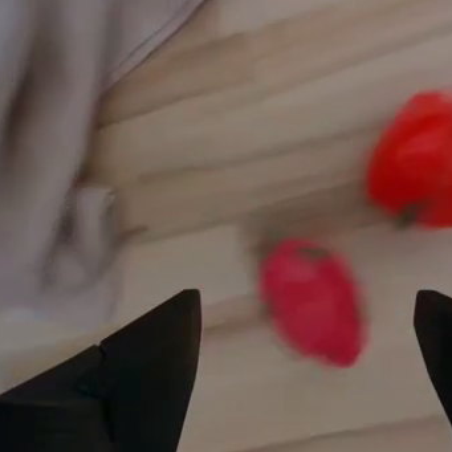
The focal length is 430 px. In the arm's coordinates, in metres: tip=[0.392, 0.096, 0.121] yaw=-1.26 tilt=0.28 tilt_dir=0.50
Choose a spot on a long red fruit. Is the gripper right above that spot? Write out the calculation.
Long red fruit: at (310, 301)
Going straight down, the gripper lands at: (304, 268)
Error right in the image ≈ 0.004 m
Error up in the image ≈ -0.015 m
Image right, in the arm's axes = (cos(yaw), sin(yaw)) = (cos(-1.26), sin(-1.26)) = (0.306, -0.952)
Image up, in the arm's axes = (-sin(yaw), cos(yaw)) = (0.952, 0.306)
Move = error right · image right + error up · image up = 0.004 · (0.306, -0.952) + (-0.015) · (0.952, 0.306) = (-0.013, -0.008) m
New position = tip + move = (0.392, 0.096) + (-0.013, -0.008) = (0.379, 0.088) m
Length of the move = √((-0.013)² + (-0.008)²) = 0.015 m
Lined up (within 0.02 m)? 0.015 < 0.02, so yes
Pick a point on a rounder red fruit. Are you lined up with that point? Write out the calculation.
Rounder red fruit: at (435, 155)
Going straight down, the gripper lands at: (304, 268)
Error right in the image ≈ 0.053 m
Error up in the image ≈ 0.049 m
Image right, in the arm's axes = (cos(yaw), sin(yaw)) = (cos(-1.26), sin(-1.26)) = (0.306, -0.952)
Image up, in the arm's axes = (-sin(yaw), cos(yaw)) = (0.952, 0.306)
Move = error right · image right + error up · image up = 0.053 · (0.306, -0.952) + 0.049 · (0.952, 0.306) = (0.063, -0.035) m
New position = tip + move = (0.392, 0.096) + (0.063, -0.035) = (0.455, 0.061) m
Length of the move = √(0.063² + (-0.035)²) = 0.072 m
Lined up (within 0.02 m)? 0.072 ≥ 0.02, so no
